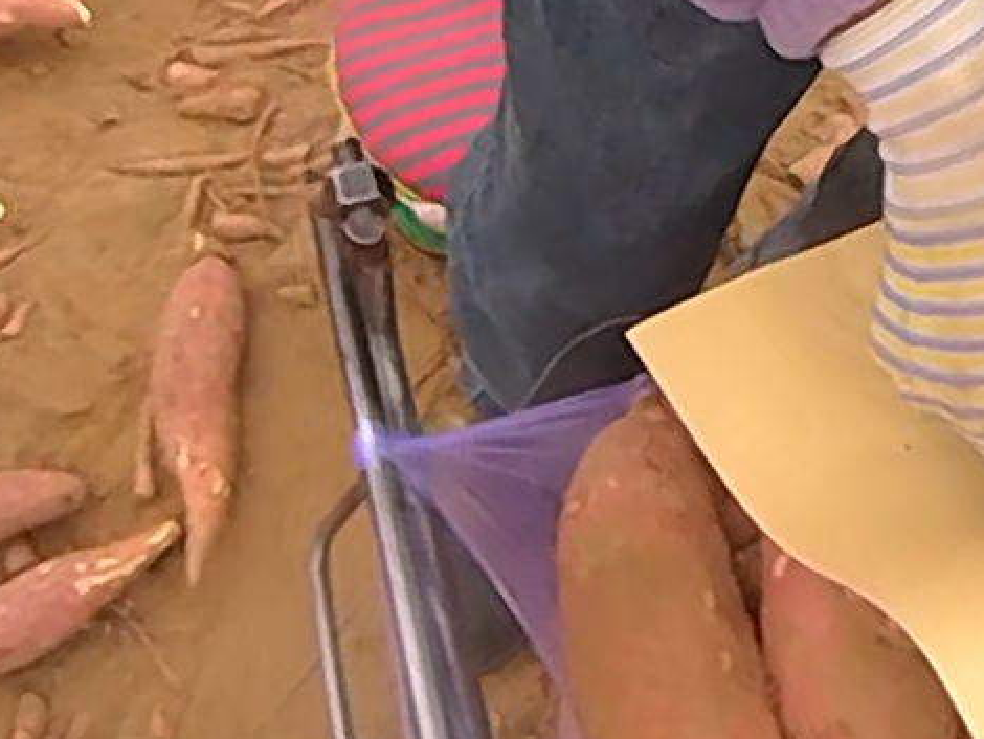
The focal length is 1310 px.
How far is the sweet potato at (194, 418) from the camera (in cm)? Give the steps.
Edge pixels: (200, 256), (188, 582)
Physical size ≈ 24.6 cm
Size in the image = √((200 − 188)² + (582 − 256)²) = 326 px
Distance = focal length × physical size ÷ size in the image = 1310 × 24.6 ÷ 326 = 98.9 cm
